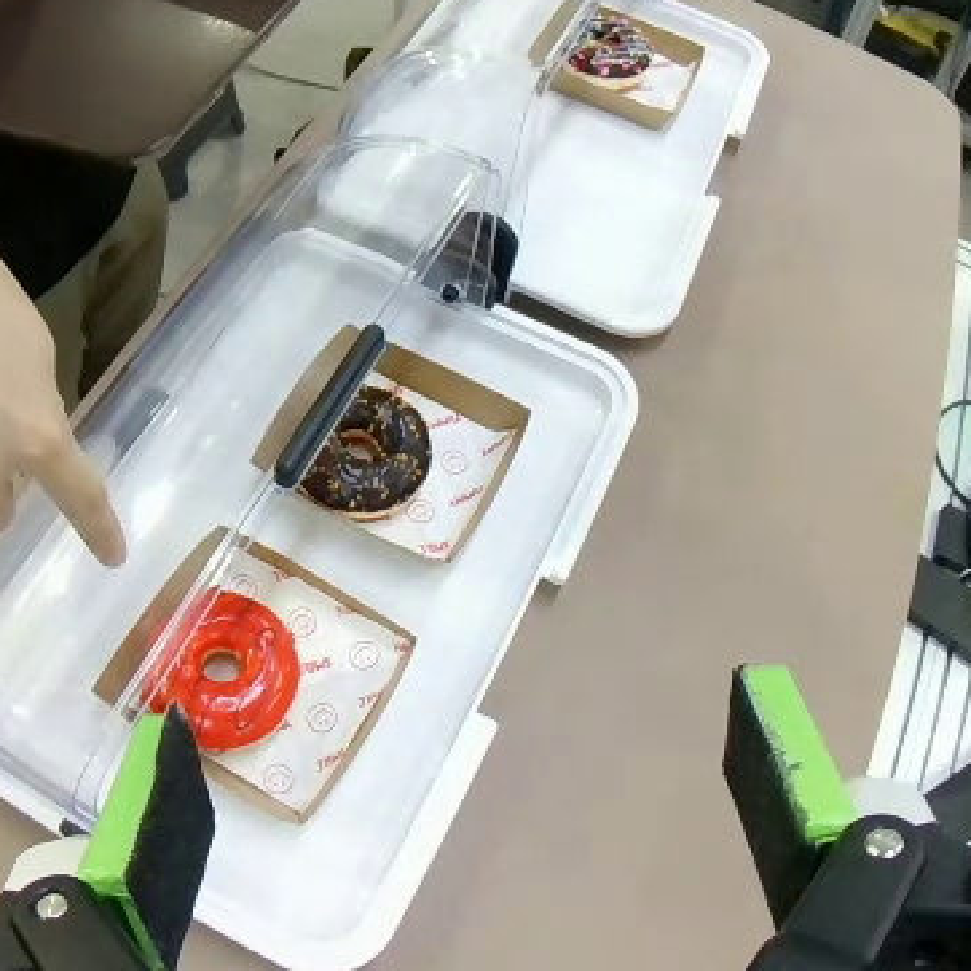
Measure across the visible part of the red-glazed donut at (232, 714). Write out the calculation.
Real span ≈ 7.2 cm
Edges: (181, 649), (289, 705)
Span in the image = √((289 - 181)² + (705 - 649)²) = 122 px
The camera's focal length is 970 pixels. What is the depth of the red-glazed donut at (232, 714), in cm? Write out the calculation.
Distance from the camera = focal length · real span / span in the image = 970 · 7.2 / 122 = 57.2 cm
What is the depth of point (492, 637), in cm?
61.3
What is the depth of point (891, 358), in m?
0.831
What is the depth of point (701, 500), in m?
0.704
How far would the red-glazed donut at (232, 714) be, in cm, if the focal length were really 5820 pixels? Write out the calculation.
Distance from the camera = focal length · real span / span in the image = 5820 · 7.2 / 122 = 343.5 cm
